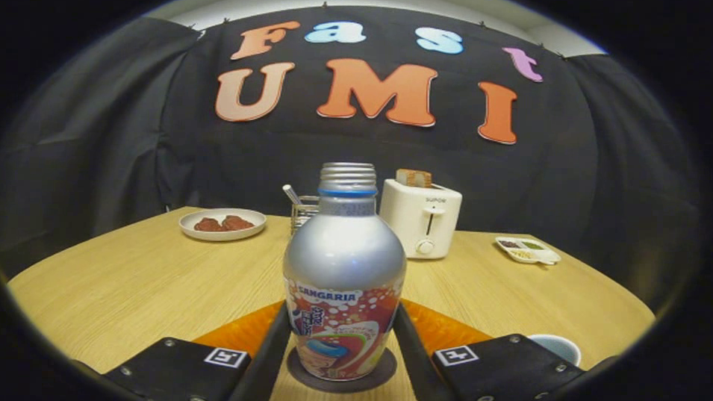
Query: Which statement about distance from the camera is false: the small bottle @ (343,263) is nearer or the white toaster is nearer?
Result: the white toaster is nearer
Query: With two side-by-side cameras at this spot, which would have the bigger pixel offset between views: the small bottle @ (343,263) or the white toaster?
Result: the small bottle
